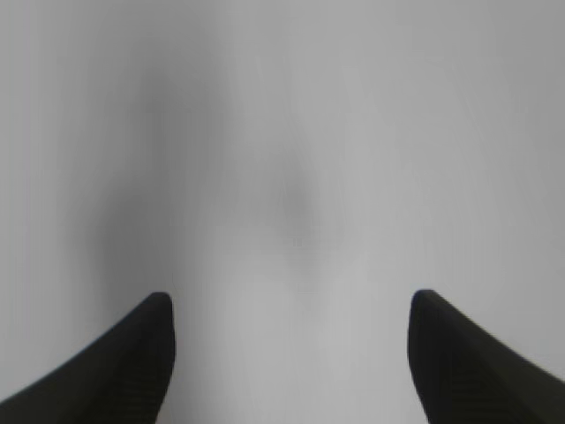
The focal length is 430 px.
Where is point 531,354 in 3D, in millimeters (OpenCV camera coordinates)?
(142, 90, 251)

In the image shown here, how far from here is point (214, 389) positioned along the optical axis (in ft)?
0.842

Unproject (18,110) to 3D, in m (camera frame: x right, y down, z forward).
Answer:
(-0.158, -0.052, 0.261)

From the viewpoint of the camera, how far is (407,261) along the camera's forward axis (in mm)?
253

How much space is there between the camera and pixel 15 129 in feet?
0.857

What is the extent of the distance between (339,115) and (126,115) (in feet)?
0.414

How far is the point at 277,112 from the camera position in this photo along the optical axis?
0.256 meters

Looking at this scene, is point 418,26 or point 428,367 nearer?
point 428,367

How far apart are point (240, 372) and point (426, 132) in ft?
0.582

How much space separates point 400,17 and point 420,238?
0.129m

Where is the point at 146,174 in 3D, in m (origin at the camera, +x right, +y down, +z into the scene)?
(-0.081, -0.014, 0.259)

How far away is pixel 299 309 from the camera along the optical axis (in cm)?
25.5

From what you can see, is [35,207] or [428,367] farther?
[35,207]

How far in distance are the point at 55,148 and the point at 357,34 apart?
191 millimetres

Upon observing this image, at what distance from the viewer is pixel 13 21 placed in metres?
0.262

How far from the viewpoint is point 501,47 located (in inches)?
9.90

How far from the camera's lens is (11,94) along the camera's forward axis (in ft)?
0.858

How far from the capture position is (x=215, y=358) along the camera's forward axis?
0.256 m

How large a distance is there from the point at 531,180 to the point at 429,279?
3.19 inches

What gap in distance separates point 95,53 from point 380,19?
0.553 ft

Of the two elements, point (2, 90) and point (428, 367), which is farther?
point (2, 90)
